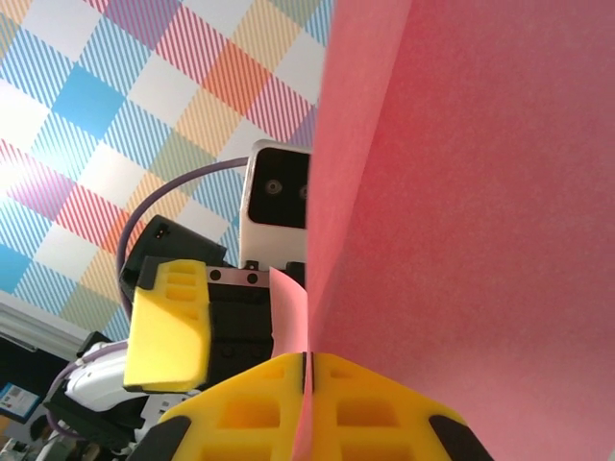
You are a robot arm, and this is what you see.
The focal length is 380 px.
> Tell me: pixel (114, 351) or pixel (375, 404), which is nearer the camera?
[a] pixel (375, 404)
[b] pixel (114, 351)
a
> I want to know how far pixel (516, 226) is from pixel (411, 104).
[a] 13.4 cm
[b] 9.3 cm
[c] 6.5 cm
c
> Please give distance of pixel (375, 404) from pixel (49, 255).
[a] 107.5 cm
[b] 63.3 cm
b
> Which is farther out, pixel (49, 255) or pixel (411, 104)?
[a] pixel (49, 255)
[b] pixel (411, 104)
a
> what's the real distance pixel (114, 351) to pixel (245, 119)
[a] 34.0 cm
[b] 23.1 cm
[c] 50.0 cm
a
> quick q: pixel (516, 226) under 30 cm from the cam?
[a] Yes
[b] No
a
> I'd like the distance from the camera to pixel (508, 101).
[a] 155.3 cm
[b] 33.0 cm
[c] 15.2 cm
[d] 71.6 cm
c
